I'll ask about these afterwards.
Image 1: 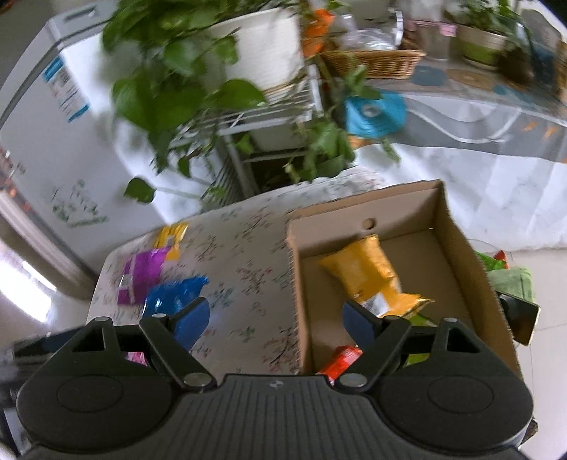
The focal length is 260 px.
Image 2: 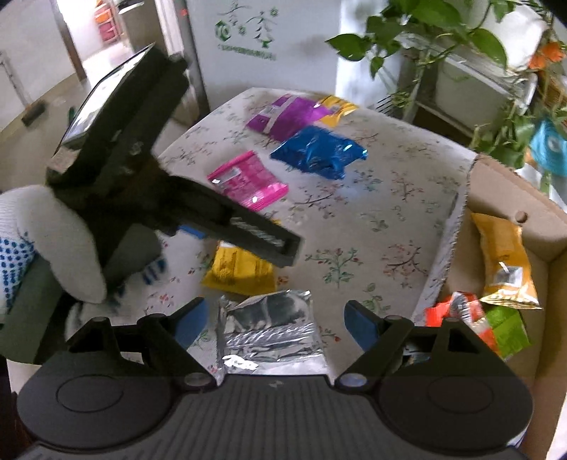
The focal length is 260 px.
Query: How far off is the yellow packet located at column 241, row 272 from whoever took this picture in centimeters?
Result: About 23.6 centimeters.
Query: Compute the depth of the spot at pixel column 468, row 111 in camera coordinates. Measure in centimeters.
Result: About 44.2 centimeters.
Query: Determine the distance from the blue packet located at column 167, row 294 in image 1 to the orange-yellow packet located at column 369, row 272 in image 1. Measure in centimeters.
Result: About 23.7 centimeters.
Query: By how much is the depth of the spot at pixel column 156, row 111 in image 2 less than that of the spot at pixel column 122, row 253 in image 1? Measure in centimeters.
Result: 38.9 centimeters.
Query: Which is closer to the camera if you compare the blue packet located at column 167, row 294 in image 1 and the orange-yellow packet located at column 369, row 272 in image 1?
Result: The orange-yellow packet.
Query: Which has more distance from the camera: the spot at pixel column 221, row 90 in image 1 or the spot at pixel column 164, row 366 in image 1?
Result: The spot at pixel column 221, row 90 in image 1.
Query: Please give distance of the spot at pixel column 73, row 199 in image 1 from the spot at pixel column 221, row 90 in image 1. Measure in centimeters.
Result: About 42.8 centimeters.
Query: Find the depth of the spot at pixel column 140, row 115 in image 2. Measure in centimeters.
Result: About 9.1 centimeters.
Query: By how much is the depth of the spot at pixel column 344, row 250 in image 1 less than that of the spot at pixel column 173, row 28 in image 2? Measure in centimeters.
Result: 26.7 centimeters.
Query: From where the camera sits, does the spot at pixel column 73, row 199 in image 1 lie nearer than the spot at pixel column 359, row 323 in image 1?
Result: No.
